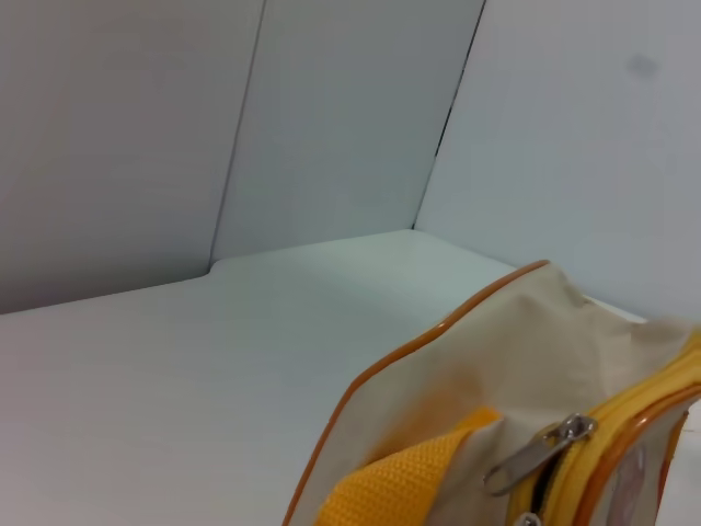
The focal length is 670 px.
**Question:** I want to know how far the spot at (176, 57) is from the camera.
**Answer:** The spot at (176, 57) sits about 45.7 centimetres away.

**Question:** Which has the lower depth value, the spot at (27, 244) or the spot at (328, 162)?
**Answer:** Should be the spot at (27, 244).

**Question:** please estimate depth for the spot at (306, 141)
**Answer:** Estimated at 61.8 centimetres.

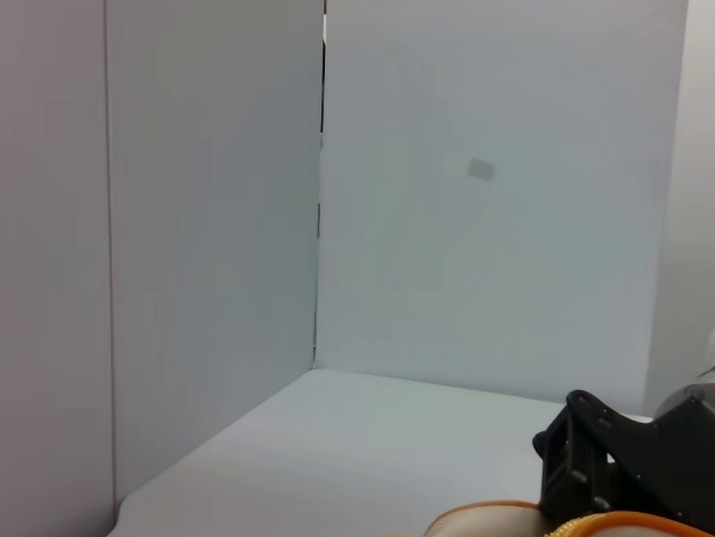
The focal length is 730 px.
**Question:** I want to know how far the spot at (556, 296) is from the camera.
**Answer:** The spot at (556, 296) sits about 84.6 centimetres away.

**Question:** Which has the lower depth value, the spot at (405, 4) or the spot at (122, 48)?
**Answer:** Should be the spot at (122, 48).

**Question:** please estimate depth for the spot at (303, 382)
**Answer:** Estimated at 88.7 centimetres.

